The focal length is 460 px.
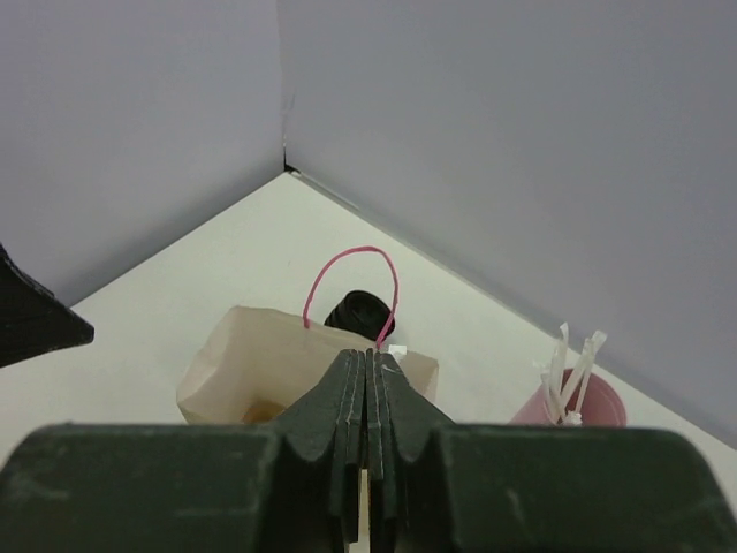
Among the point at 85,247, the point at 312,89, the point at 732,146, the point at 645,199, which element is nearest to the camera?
the point at 732,146

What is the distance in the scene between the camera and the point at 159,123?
29.51 inches

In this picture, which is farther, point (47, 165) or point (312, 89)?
point (312, 89)

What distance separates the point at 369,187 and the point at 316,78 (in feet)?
0.74

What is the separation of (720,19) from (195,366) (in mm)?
620

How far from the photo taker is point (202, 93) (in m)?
0.79

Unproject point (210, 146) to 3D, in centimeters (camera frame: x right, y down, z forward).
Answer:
(-29.9, -24.6, 86.7)

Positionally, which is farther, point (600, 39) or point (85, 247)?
point (85, 247)

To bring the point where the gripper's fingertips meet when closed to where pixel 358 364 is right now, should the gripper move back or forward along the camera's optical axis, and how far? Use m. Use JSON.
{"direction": "back", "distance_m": 0.031}

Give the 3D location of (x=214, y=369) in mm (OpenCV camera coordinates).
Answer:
(-148, 92, 442)

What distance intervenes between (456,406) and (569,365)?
0.724 ft

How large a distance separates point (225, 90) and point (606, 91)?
626 mm

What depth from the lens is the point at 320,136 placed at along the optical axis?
92.8 cm

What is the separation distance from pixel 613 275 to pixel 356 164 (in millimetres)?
507

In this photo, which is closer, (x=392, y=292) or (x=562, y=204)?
(x=562, y=204)

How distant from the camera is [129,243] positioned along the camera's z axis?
2.724ft

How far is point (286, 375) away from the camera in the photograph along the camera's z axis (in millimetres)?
546

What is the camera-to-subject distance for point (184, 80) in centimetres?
74.5

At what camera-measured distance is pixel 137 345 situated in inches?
27.78

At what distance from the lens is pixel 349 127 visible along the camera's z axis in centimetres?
86.3

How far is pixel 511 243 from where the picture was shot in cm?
78.1

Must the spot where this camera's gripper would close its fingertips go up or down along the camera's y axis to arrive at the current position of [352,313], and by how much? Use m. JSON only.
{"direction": "down", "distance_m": 0.040}

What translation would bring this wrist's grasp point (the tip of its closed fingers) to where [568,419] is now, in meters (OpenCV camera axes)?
(0.234, 0.147, 0.364)

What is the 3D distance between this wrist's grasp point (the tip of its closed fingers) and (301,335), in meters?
0.33

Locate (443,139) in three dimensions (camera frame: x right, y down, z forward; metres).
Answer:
(0.128, -0.222, 0.745)

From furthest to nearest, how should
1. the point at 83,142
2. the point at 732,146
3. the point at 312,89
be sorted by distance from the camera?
1. the point at 312,89
2. the point at 83,142
3. the point at 732,146

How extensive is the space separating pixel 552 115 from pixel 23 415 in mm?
834
